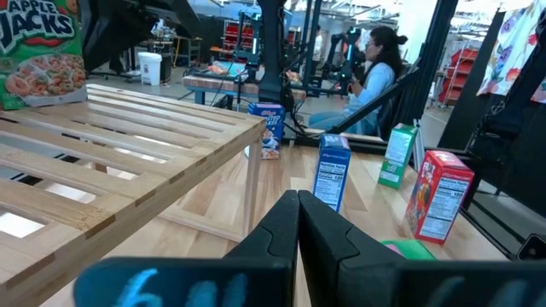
Input: Pixel (473,223) — depth?
Options: 2236mm | 479mm | 1035mm | 222mm
Output: 479mm
Input: Which lies at the greater depth: pixel (515,128) or pixel (85,125)?
Options: pixel (85,125) | pixel (515,128)
Output: pixel (515,128)
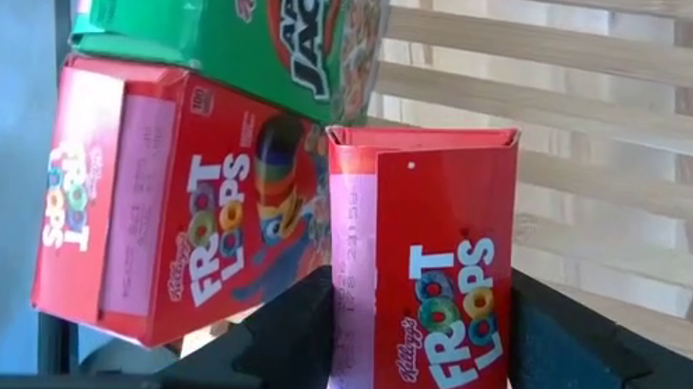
Input: Pixel (311,239) — depth?
Options: 191mm | 136mm | 269mm | 97mm
Output: 191mm
Input: Which lies at the greater depth: pixel (640,3) or pixel (23,27)?
Options: pixel (640,3) | pixel (23,27)
Output: pixel (23,27)
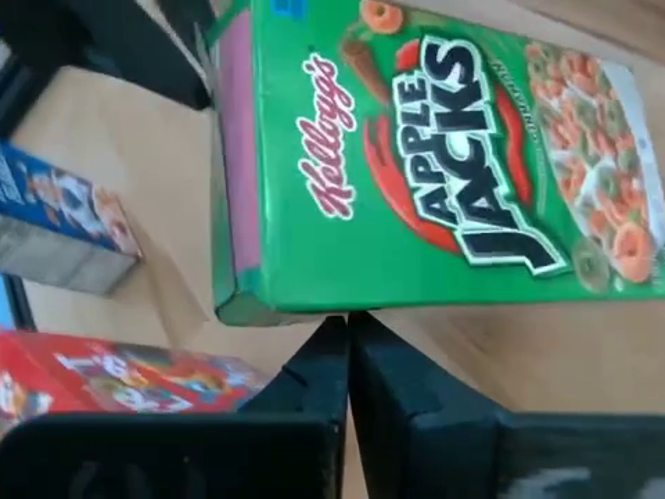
Input: Pixel (64,45) — depth?
Options: 203mm | 120mm | 345mm
Output: 120mm
Input: Which lies at the greater depth: pixel (112,130) or pixel (99,225)?
Options: pixel (112,130) | pixel (99,225)
Output: pixel (112,130)
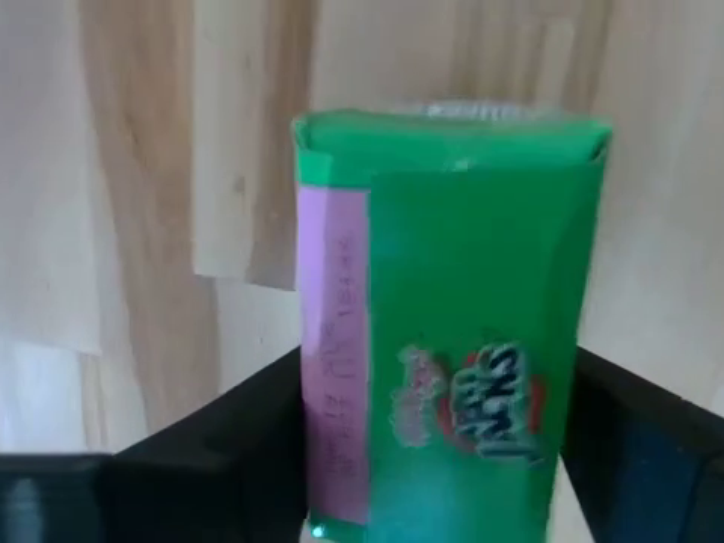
Input: Pixel (442,512) — depth?
Options: 66mm | 30mm | 14mm | 6mm
Output: 66mm
Input: Which lies at the greater depth: pixel (530,382) or pixel (700,288)?
Options: pixel (700,288) | pixel (530,382)
Output: pixel (700,288)
